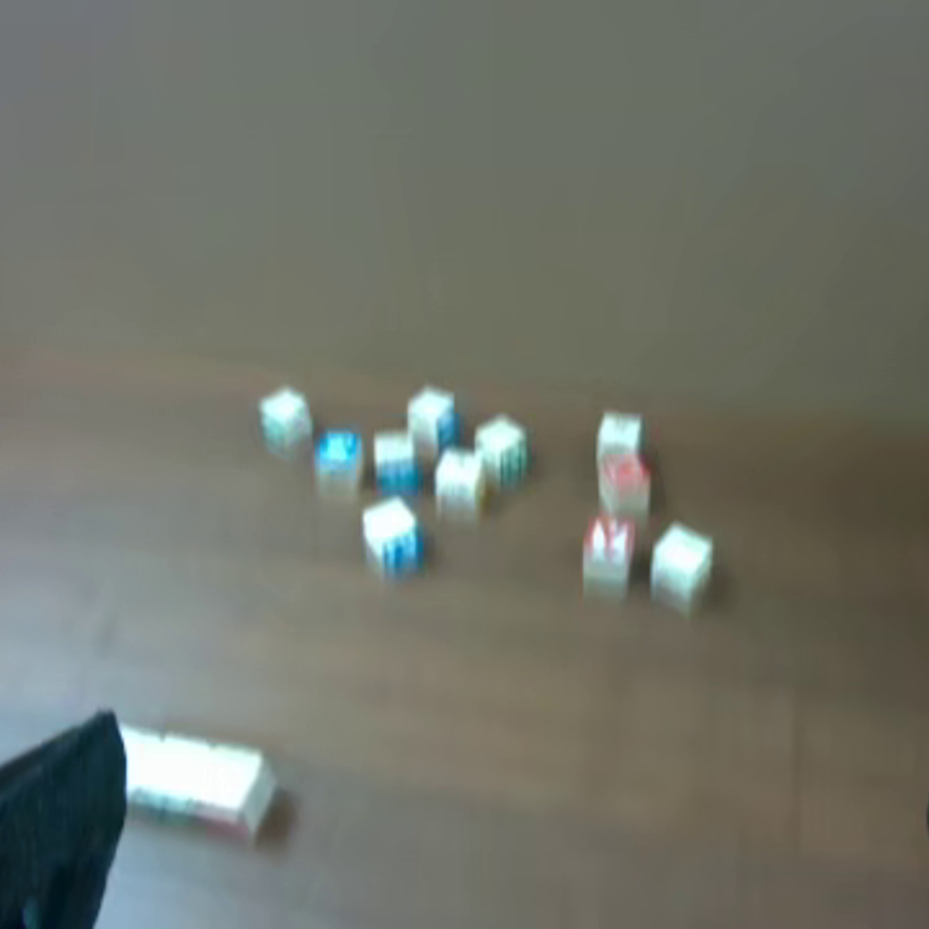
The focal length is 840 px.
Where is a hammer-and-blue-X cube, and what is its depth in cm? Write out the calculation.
Pixel: (390, 519)
Edge pixels: (393, 499), (393, 576)
Apparent size = 576 - 499 = 77 px
True size ≈ 5.4 cm
Depth = focal length × true size / apparent size = 840 × 5.4 / 77 = 58.9 cm
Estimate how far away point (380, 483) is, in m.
0.66
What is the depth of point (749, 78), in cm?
55.2
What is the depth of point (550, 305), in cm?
69.7
